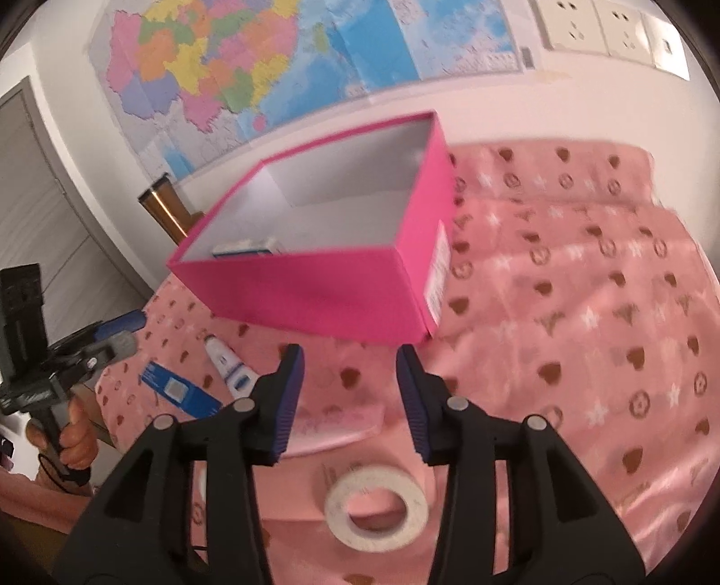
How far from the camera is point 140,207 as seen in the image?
80.9cm

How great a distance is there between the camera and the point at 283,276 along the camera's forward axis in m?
0.194

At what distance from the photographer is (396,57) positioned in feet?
0.844

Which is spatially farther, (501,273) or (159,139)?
(159,139)

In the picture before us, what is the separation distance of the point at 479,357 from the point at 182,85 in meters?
0.642

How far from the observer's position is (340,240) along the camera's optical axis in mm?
345

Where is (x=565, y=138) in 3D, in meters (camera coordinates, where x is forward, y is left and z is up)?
(0.235, -0.276, 0.184)

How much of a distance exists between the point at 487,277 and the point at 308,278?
0.507 feet

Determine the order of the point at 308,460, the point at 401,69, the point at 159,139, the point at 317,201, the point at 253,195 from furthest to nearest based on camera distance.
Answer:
the point at 159,139, the point at 317,201, the point at 253,195, the point at 401,69, the point at 308,460

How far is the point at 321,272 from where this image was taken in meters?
0.172

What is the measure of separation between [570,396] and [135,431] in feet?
1.514

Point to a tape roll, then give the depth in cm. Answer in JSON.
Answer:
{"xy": [376, 506], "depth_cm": 12.3}

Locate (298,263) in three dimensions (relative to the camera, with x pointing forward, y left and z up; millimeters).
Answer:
(174, 32, 12)

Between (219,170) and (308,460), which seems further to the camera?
(219,170)

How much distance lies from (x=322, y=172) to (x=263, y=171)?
0.106m

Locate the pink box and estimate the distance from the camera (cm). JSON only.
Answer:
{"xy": [324, 288], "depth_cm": 18.7}

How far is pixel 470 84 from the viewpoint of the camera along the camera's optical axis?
250mm

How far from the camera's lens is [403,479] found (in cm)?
12.3

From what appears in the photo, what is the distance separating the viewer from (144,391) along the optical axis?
0.293m
